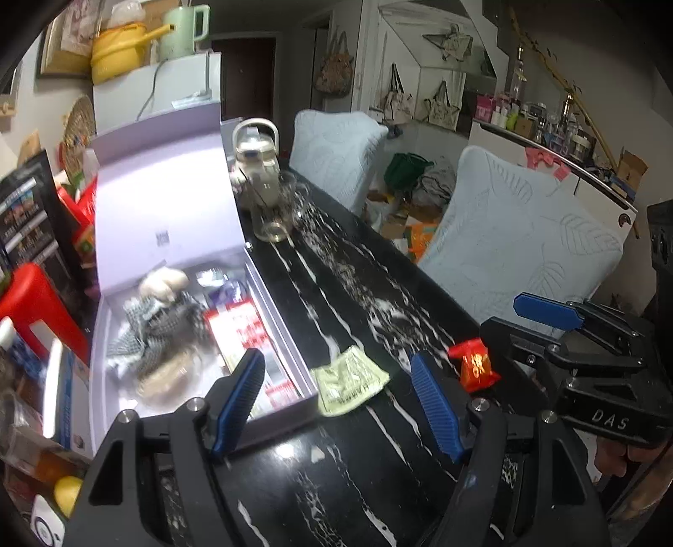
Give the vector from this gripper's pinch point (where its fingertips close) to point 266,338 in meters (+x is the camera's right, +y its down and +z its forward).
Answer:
(-0.070, 0.021, 0.126)

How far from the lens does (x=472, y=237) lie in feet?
1.760

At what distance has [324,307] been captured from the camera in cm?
34.0

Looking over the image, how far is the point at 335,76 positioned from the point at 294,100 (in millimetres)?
1372

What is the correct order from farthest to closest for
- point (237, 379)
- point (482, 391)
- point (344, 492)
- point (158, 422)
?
point (482, 391) → point (344, 492) → point (237, 379) → point (158, 422)

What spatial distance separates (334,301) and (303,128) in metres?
0.685

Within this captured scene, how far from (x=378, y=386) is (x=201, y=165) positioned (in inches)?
14.93

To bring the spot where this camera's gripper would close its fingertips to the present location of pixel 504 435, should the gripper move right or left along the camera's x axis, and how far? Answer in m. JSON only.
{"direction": "right", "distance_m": 0.051}

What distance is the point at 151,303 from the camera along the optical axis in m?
0.214

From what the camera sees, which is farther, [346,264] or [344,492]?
[346,264]

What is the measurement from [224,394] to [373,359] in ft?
0.746

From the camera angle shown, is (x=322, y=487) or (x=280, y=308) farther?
(x=280, y=308)

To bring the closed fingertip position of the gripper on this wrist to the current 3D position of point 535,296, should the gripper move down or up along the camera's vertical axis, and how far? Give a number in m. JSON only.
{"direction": "up", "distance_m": 0.025}

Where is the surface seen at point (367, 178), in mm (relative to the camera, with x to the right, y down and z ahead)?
(77, -250, 571)

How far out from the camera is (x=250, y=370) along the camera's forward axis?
0.099m

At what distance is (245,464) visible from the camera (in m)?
0.183

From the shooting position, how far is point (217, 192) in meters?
0.323

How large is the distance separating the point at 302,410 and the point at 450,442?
15.8 cm

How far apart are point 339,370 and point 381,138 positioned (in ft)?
1.583

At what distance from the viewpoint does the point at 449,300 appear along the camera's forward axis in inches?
14.60

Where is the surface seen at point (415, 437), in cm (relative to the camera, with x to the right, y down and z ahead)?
(8.0, 15.3, 21.5)

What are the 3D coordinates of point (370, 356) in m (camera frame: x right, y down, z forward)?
(0.041, 0.083, 0.288)

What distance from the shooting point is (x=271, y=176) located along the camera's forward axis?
0.472 meters

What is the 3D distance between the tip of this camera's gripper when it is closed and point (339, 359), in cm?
14.4

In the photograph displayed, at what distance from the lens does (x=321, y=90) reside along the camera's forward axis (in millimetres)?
1809

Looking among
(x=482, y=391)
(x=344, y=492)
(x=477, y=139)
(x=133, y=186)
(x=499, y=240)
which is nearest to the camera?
(x=344, y=492)

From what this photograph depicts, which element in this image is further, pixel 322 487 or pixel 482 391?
pixel 482 391
